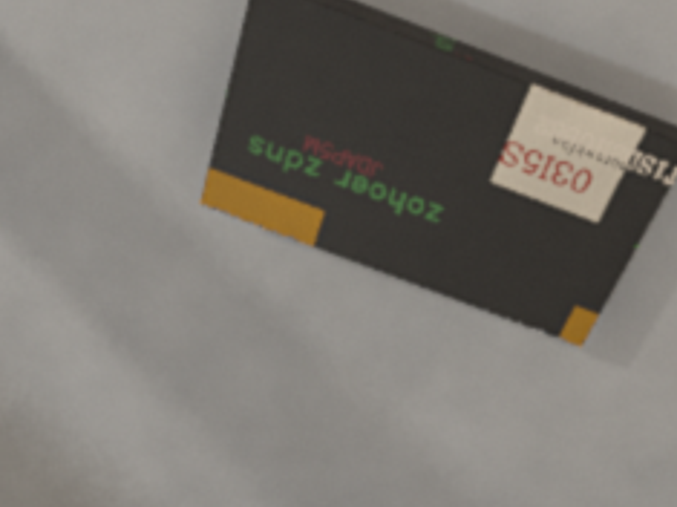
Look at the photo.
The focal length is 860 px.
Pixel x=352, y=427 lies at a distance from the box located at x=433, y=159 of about 16.6 cm.
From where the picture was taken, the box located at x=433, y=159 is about 35.0 cm away.
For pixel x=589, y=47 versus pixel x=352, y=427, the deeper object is pixel x=352, y=427.
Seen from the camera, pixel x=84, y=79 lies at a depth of 39.5 cm.
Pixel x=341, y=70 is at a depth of 34.3 cm.
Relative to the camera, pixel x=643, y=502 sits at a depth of 43.3 cm.
